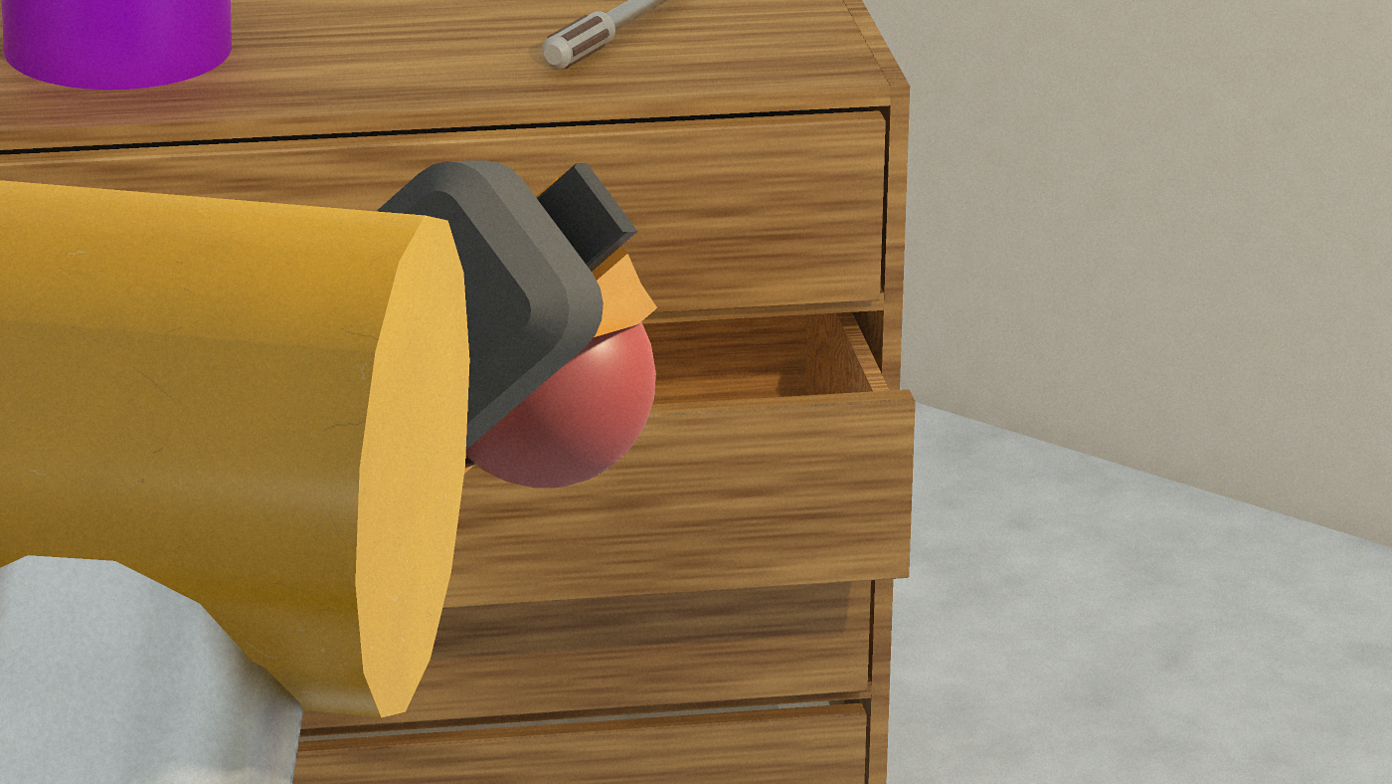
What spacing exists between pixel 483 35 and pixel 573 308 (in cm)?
161.4

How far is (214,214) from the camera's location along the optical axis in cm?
67.9

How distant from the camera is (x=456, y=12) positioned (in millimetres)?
2503

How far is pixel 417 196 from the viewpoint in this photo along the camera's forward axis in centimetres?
87.5

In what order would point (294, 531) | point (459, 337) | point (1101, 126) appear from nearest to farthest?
point (294, 531) → point (459, 337) → point (1101, 126)

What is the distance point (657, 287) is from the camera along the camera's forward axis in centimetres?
243.0

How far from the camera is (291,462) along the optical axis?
655 mm

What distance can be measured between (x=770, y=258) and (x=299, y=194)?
22.9cm

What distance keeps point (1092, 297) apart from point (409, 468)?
260.0 centimetres

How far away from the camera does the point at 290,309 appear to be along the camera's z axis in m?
0.662

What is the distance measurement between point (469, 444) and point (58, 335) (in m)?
0.235

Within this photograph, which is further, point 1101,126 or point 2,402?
point 1101,126

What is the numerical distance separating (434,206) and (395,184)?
151.8cm

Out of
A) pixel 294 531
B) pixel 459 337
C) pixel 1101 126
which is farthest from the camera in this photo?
pixel 1101 126

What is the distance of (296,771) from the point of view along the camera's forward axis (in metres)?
2.508

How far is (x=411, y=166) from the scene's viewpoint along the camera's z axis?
2383 millimetres

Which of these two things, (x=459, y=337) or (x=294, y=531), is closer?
(x=294, y=531)

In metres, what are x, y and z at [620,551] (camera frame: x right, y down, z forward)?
(-0.035, 0.075, 2.390)

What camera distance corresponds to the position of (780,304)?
2445 millimetres

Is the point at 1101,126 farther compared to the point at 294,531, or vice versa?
the point at 1101,126

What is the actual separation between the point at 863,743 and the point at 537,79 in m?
0.385

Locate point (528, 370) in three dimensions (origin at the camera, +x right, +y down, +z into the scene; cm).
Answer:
(-2.9, -0.4, 87.3)

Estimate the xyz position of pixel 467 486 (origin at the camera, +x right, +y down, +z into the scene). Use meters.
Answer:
(-0.106, 0.044, 2.362)
